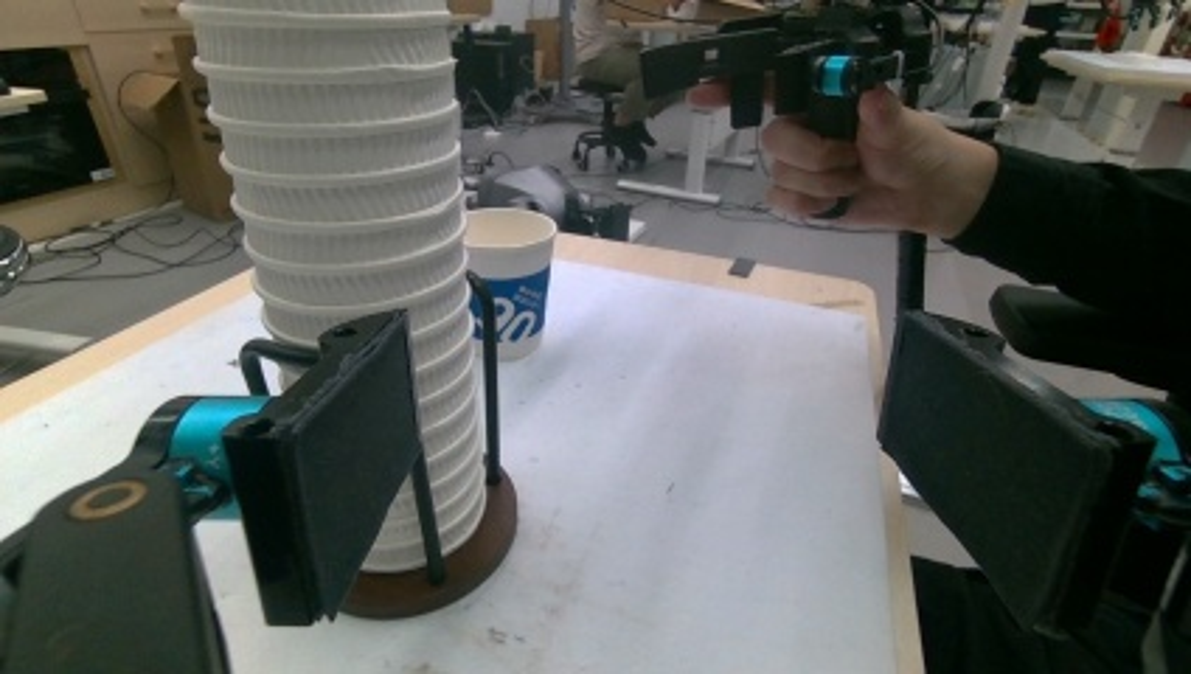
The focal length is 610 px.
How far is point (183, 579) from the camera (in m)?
0.049
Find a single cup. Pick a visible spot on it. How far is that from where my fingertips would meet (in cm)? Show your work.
Where the fingertips would meet: at (647, 377), depth ≈ 11.4 cm
Single cup: at (509, 282), depth ≈ 40.5 cm
Ahead = object depth - fingertip depth = 40.5 - 11.4 = 29.1 cm
Right of the fingertips ≈ -6.7 cm
Down from the fingertips ≈ -4.4 cm
Total distance = √(ahead² + right² + down²) = √(29.1² + (-6.7)² + (-4.4)²) = 30.2 cm
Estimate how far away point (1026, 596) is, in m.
0.070
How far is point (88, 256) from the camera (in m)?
2.032
